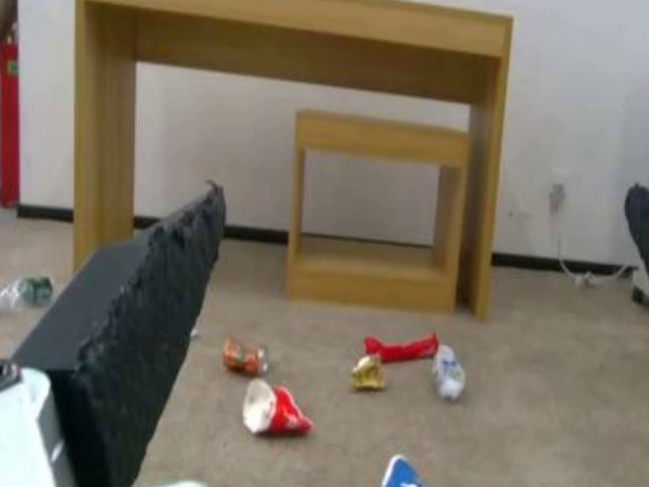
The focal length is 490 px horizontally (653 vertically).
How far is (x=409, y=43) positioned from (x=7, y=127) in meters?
1.835

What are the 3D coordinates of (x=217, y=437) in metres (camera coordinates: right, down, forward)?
(-0.204, 0.284, 1.013)

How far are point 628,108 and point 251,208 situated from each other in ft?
5.699

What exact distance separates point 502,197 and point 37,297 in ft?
5.760

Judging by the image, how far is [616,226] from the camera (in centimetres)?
215.1

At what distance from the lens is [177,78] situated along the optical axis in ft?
7.051

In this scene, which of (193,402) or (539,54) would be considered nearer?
(193,402)

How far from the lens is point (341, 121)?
1566 millimetres

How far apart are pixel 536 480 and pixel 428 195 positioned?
52.36 inches

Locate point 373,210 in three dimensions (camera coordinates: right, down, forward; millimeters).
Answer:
(222, -109, 2170)

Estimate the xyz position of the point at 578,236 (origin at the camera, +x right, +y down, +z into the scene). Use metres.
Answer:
(1.185, -0.020, 2.165)

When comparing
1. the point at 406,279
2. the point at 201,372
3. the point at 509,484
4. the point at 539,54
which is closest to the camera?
the point at 509,484

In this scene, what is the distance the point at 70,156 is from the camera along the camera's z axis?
7.232ft

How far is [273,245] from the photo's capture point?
2.191 meters

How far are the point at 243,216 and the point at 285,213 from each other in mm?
180

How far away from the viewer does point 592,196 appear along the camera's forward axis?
7.007 ft

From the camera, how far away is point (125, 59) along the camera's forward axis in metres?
1.810

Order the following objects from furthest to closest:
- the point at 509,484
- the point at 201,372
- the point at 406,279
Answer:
1. the point at 406,279
2. the point at 201,372
3. the point at 509,484

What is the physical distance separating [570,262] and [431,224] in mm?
682

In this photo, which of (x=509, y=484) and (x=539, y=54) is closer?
(x=509, y=484)

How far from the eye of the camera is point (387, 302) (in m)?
1.637

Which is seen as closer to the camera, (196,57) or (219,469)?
(219,469)

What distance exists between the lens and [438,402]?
1157mm
